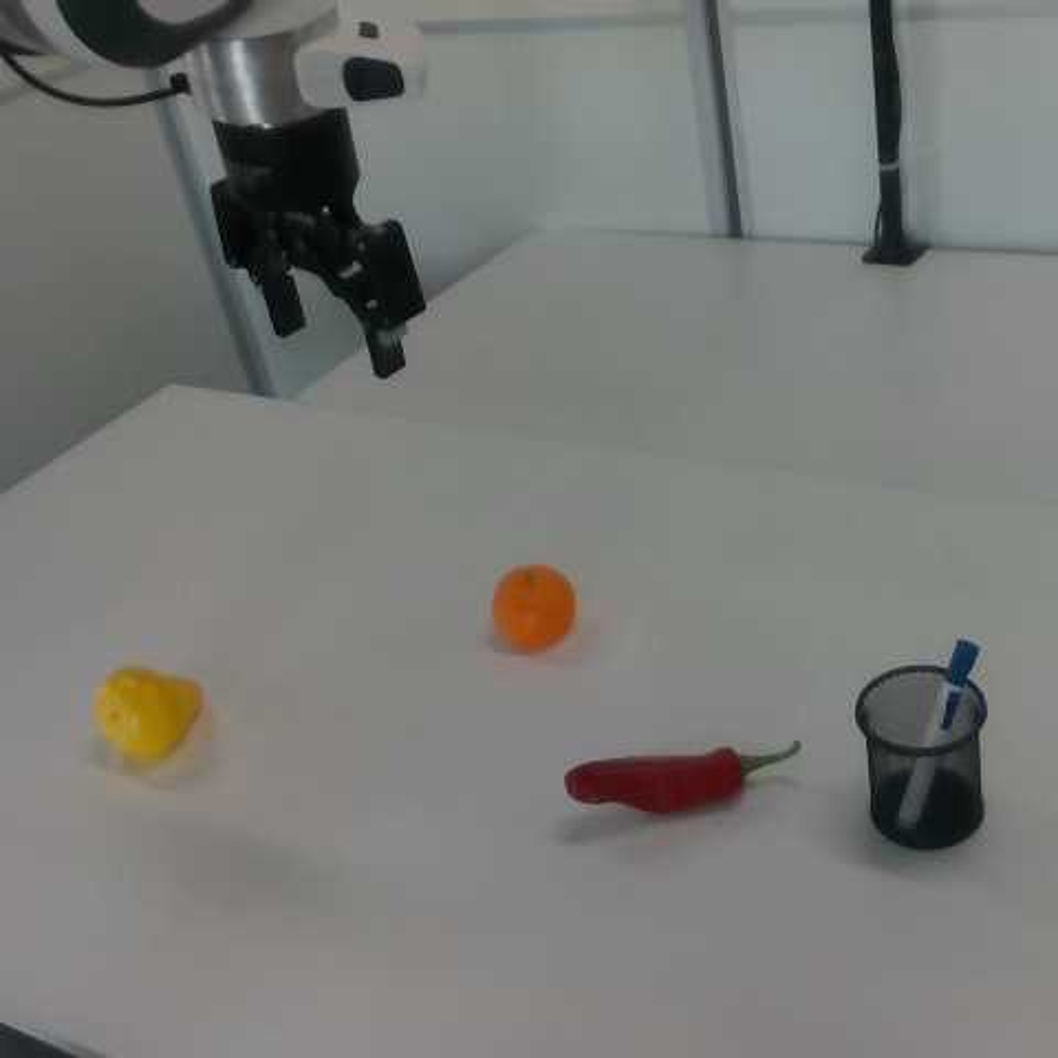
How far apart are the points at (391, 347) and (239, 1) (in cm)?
22.7
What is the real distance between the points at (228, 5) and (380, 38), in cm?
10.6
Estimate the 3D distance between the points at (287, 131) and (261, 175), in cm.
3.0
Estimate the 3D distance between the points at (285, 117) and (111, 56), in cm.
11.4
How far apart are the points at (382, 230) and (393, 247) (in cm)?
1.2
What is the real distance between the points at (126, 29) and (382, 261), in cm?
19.6
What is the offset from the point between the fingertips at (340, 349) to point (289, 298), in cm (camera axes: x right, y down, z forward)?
-3.5, -3.4, 0.7
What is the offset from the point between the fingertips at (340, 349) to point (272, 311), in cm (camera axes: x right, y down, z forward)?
-4.5, -2.5, 0.1
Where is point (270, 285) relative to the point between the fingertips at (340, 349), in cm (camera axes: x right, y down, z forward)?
-4.3, -4.0, -0.8
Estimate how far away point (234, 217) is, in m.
0.83
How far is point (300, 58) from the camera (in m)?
0.71
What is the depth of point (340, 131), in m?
0.77
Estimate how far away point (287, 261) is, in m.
0.83
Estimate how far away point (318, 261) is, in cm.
80.0
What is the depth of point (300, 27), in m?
0.71
